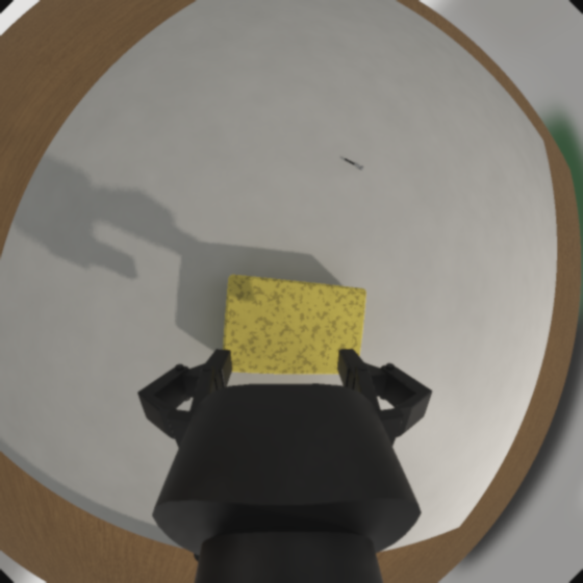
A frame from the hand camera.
Seen from the camera, the sponge at 290,325 lies at a depth of 18.6 centimetres.
Depth comparison of the spot at pixel 497,106 and the spot at pixel 137,243: the farther is the spot at pixel 497,106.
As the crow flies, the spot at pixel 23,337 to the sponge at 290,325 is 29.5 centimetres.
